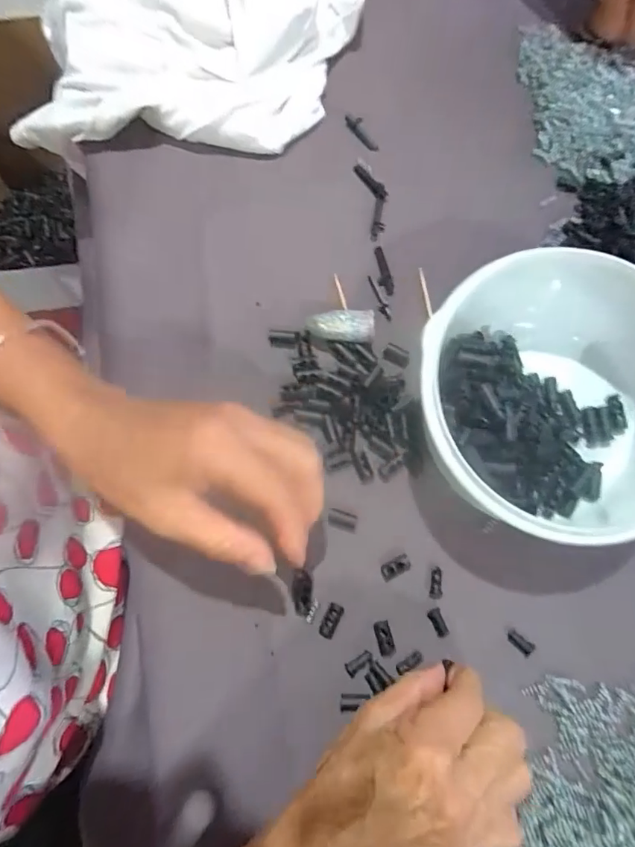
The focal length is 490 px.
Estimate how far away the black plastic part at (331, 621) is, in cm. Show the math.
Edges: (339, 604), (323, 638)
True size: about 2.3 cm
Size in pixels = sqrt((339 - 323)^2 + (638 - 604)^2) = 38 px
Distance = focal length * true size / size in pixels = 490 * 2.3 / 38 = 29.7 cm
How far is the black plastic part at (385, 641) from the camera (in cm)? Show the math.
Edges: (379, 621), (389, 657)
True size: about 2.3 cm
Size in pixels = sqrt((389 - 379)^2 + (657 - 621)^2) = 37 px
Distance = focal length * true size / size in pixels = 490 * 2.3 / 37 = 30.5 cm
